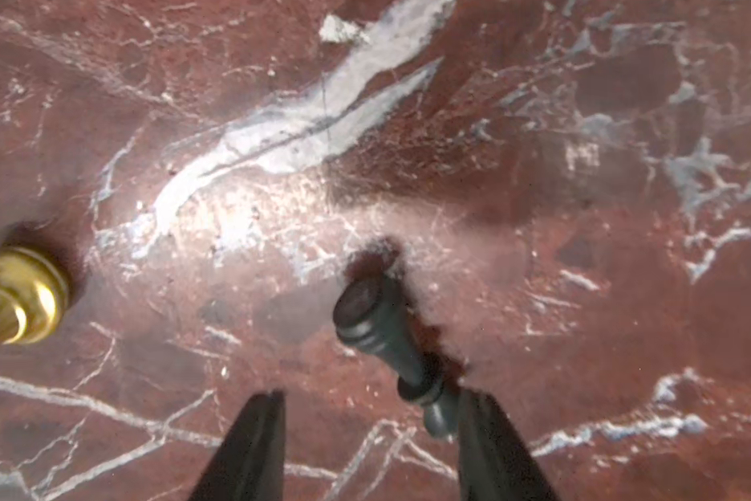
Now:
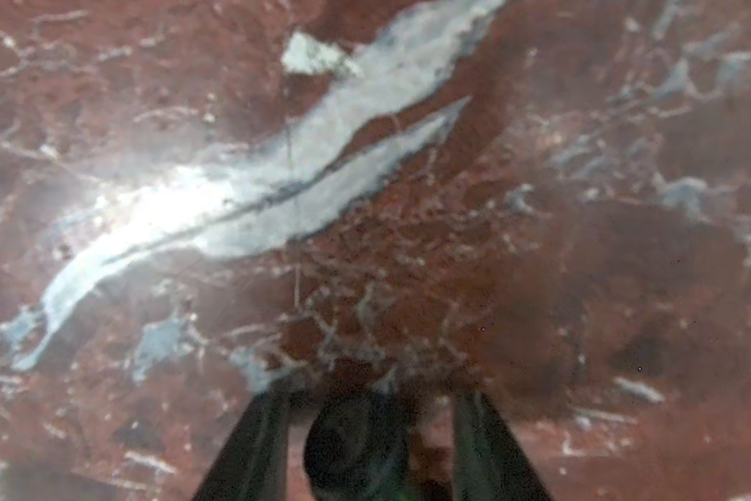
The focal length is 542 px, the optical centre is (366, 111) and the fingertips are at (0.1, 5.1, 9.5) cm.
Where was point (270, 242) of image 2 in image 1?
[310, 161]
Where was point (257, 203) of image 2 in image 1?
[302, 133]
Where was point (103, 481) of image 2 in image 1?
[188, 350]
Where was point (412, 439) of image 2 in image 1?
[413, 317]
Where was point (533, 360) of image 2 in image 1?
[499, 254]
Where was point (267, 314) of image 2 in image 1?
[308, 216]
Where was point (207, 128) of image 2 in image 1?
[270, 80]
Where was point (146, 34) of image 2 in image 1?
[233, 17]
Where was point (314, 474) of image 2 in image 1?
[338, 324]
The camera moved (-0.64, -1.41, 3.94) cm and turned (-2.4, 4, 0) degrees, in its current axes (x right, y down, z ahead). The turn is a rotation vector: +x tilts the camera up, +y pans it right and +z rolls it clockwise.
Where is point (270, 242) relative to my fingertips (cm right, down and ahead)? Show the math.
In image 1: (310, 161)
Lens distortion: small
Corrected for the turn = (310, 161) rotated by (2.4, -4, 0) degrees = (272, 139)
Parallax in y = 139 - 242 = -103 px
Pixels from centre = 139 - 111 = 28 px
Depth = (focal length * move down - pixels from centre * move ahead) / parallax = (542 * (-1.41) - 28 * 3.94) / (-103) = (-764.22 - 110.32) / (-103) = -874.54 / (-103) = 8.5 cm
Right of the camera ~ -1.5 cm
Down from the camera ~ 1.9 cm
From the fingertips = (right, down, depth) - fingertips = (-1.5, 1.9, 8.5) - (0.1, 5.1, 9.5) = (-1.6, -3.2, -1.0) cm
Would the fingertips close on that exact spot? no
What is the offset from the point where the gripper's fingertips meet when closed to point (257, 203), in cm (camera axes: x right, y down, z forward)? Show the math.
In image 1: (302, 133)
Lens distortion: small
Corrected for the turn = (302, 133) rotated by (2.4, -4, 0) degrees = (263, 110)
Parallax in y = 110 - 203 = -93 px
Pixels from centre = 110 - 111 = -1 px
Depth = (focal length * move down - pixels from centre * move ahead) / parallax = (542 * (-1.41) - (-1) * 3.94) / (-93) = (-764.22 - (-3.94)) / (-93) = -760.28 / (-93) = 8.2 cm
Right of the camera = (x - centre x) * depth / focal length = (257 - 366) * 8.2 / 542 = -1.6 cm
Down from the camera = (y - centre y) * depth / focal length = (203 - 111) * 8.2 / 542 = 1.4 cm
From the fingertips = (right, down, depth) - fingertips = (-1.6, 1.4, 8.2) - (0.1, 5.1, 9.5) = (-1.7, -3.7, -1.3) cm
Would the fingertips close on that exact spot? no
